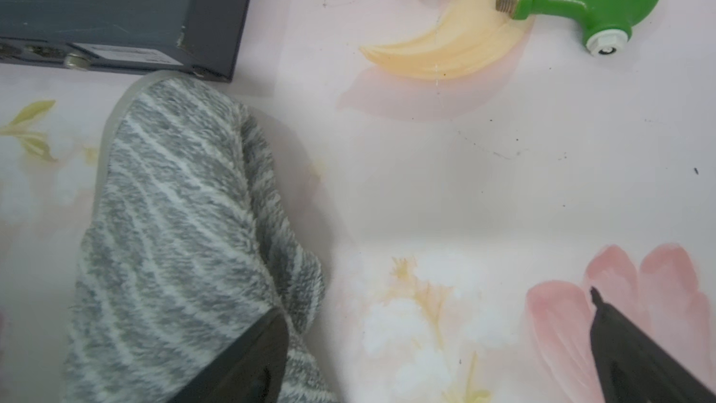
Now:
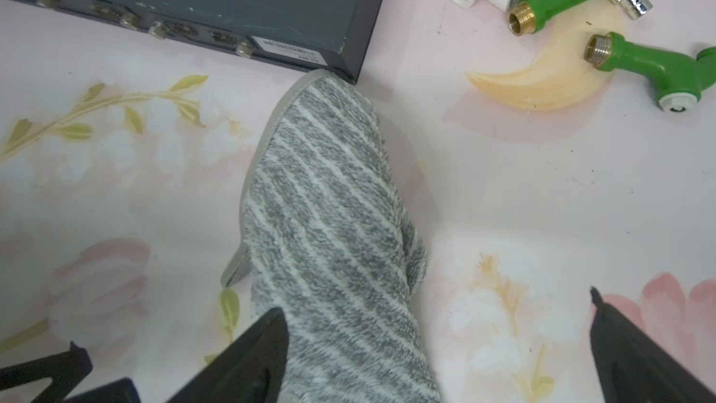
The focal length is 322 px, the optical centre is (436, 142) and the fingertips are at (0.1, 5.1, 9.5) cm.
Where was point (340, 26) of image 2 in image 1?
[177, 13]
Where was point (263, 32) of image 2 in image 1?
[82, 36]
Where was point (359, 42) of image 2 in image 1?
[220, 31]
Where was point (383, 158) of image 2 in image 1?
[236, 169]
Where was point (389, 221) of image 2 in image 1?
[237, 249]
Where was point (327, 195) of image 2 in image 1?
[162, 227]
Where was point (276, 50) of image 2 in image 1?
[117, 56]
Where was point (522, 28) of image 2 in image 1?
out of view
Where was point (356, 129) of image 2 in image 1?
[198, 138]
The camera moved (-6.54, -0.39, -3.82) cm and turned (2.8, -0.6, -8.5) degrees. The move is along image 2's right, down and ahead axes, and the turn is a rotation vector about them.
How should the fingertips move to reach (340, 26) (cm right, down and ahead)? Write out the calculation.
Match in image 1: (177, 13)
Lens distortion: small
Without the rotation = (177, 13) rotated by (-2.8, 0.6, 8.5) degrees = (208, -3)
Parallax in x = 208 - 340 = -132 px
Pixels from centre = 208 - 436 = -228 px
Depth = (focal length · move right - pixels from centre · move ahead) / parallax = (322 · (-6.54) - (-228) · (-3.82)) / (-132) = (-2105.88 - 870.96) / (-132) = -2976.84 / (-132) = 22.6 cm
Right of the camera ≈ -6.8 cm
Down from the camera ≈ -7.6 cm
Offset = (right, down, depth) - fingertips = (-6.8, -7.6, 22.6) - (0.1, 5.1, 9.5) = (-6.9, -12.7, 13.1) cm
Between the fingers? no
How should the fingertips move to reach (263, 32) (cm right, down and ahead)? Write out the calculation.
Match in image 1: (82, 36)
Lens distortion: small
Without the rotation = (82, 36) rotated by (-2.8, 0.6, 8.5) degrees = (113, 5)
Parallax in x = 113 - 263 = -150 px
Pixels from centre = 113 - 436 = -323 px
Depth = (focal length · move right - pixels from centre · move ahead) / parallax = (322 · (-6.54) - (-323) · (-3.82)) / (-150) = (-2105.88 - 1233.86) / (-150) = -3339.74 / (-150) = 22.3 cm
Right of the camera ≈ -12.1 cm
Down from the camera ≈ -7.1 cm
Offset = (right, down, depth) - fingertips = (-12.1, -7.1, 22.3) - (0.1, 5.1, 9.5) = (-12.2, -12.2, 12.8) cm
Between the fingers? no
